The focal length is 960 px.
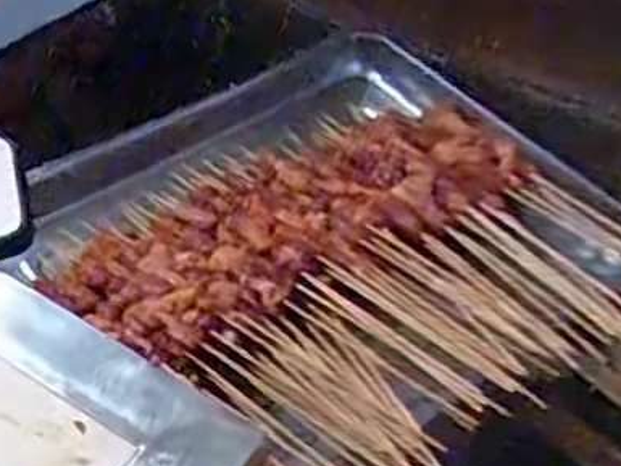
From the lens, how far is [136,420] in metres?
0.39

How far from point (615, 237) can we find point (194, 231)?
31.4 cm

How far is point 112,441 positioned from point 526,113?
71.6 centimetres

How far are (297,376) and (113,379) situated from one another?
0.23 metres

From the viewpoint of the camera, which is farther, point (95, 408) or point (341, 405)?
point (341, 405)

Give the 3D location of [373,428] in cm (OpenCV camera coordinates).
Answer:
(3.8, 11.8, 58.8)

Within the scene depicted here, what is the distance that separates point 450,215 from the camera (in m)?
0.74

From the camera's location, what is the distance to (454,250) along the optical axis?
71.0 cm

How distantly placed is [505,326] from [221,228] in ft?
0.67

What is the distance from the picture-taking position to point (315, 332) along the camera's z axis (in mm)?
642

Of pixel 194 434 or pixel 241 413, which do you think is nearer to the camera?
pixel 194 434

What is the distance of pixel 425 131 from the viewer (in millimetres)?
809

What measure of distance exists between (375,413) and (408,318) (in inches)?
3.32

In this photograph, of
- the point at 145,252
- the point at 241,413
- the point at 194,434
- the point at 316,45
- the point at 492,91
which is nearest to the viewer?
the point at 194,434

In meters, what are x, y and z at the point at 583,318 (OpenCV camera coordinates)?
(0.185, 0.060, 0.691)

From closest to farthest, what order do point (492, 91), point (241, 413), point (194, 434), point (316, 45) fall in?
point (194, 434), point (241, 413), point (316, 45), point (492, 91)

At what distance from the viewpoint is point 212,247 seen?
67.6 centimetres

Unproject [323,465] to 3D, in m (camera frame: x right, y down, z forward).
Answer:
(0.008, 0.137, 0.567)

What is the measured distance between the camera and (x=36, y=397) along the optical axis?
15.39 inches

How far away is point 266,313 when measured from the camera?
2.117 feet

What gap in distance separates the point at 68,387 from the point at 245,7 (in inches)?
20.57

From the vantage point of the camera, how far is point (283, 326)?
0.64m
